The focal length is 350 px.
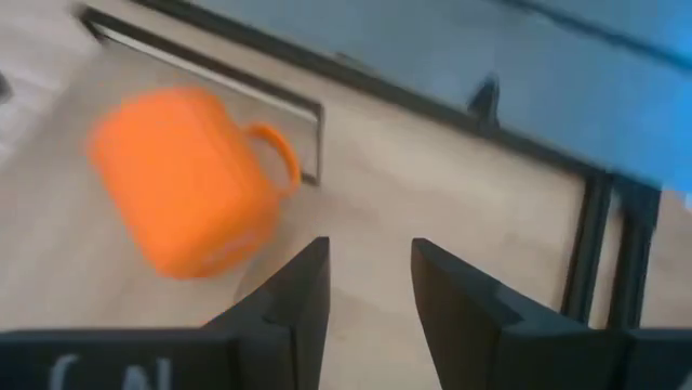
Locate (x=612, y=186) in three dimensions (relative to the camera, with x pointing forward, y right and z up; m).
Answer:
(0.415, 0.319, 0.010)

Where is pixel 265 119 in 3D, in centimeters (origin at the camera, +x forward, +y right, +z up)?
(29.1, -6.6, 6.2)

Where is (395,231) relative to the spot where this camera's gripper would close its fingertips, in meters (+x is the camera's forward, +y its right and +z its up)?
(0.300, 0.047, -0.024)

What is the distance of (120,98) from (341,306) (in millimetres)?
284

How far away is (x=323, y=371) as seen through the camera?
0.360 metres

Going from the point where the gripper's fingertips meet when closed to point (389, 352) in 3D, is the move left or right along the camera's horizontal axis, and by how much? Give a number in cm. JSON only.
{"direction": "right", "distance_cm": 3.6}

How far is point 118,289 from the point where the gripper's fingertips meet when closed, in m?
0.214

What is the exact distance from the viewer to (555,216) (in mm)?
424

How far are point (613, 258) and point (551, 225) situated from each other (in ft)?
0.229

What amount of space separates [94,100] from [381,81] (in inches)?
12.22

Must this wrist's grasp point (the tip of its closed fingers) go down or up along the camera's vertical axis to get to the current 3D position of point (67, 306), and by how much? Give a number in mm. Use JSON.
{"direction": "down", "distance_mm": 56}

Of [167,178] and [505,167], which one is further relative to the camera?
[505,167]

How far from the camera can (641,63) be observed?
1.480 feet

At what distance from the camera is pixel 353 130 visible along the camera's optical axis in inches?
17.46

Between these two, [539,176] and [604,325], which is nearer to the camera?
[604,325]

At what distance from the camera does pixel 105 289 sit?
0.237m

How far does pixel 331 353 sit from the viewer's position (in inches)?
14.40

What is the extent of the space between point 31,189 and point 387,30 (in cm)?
41.7

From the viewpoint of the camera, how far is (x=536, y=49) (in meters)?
0.467

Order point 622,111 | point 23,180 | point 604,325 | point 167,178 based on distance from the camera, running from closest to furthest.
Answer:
1. point 167,178
2. point 23,180
3. point 604,325
4. point 622,111

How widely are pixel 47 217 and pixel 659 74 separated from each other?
66.5 cm

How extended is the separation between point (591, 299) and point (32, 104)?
687 millimetres

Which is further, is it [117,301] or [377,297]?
[377,297]

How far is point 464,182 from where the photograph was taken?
1.415 feet

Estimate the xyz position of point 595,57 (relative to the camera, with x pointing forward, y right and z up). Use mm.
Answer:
(460, 331, 181)

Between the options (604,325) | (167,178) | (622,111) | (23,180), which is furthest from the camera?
(622,111)

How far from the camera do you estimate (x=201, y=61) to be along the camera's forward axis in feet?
0.979
